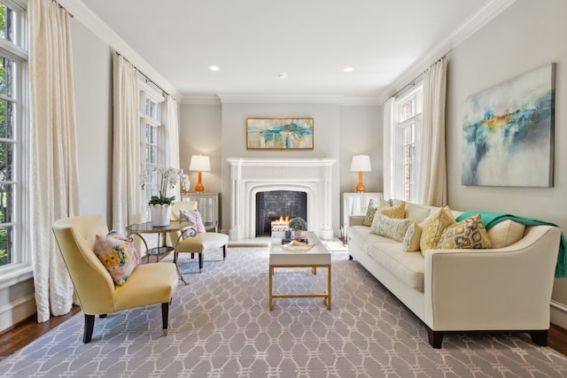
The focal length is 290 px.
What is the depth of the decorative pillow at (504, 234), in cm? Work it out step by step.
Endpoints: (489, 238), (525, 226)
Actual span: about 29.1 cm
Apparent span = sqrt((525 - 489)^2 + (238 - 226)^2) = 38 px
Distance from the camera = focal length * actual span / apparent span = 290 * 29.1 / 38 = 222.1 cm
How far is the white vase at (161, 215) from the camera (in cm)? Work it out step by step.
Endpoints: (159, 204), (159, 226)
Actual span: about 26.0 cm
Apparent span = 226 - 204 = 22 px
Distance from the camera = focal length * actual span / apparent span = 290 * 26.0 / 22 = 342.7 cm
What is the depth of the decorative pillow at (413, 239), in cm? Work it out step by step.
Endpoints: (413, 223), (410, 252)
Actual span: about 30.0 cm
Apparent span = sqrt((413 - 410)^2 + (252 - 223)^2) = 29 px
Distance from the camera = focal length * actual span / apparent span = 290 * 30.0 / 29 = 300.0 cm
